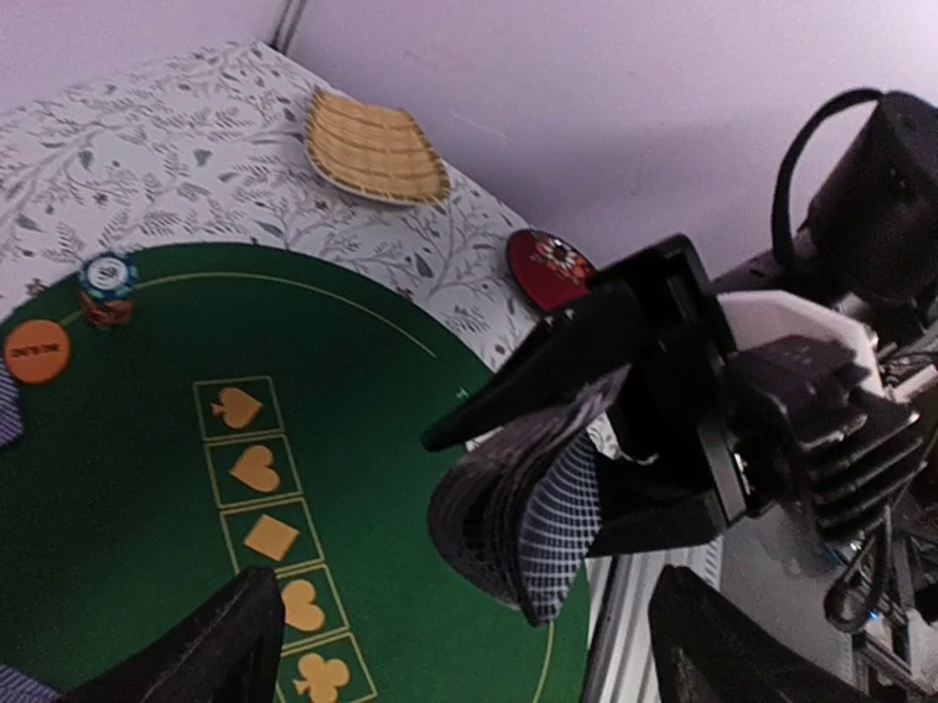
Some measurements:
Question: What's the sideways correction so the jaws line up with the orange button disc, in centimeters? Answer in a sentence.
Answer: The left/right gap between the gripper fingers and the orange button disc measures 28 centimeters left.

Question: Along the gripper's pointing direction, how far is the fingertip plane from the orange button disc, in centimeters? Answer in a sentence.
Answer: The orange button disc lies ahead of the gripper tips, along the gripper axis, by 15 centimeters.

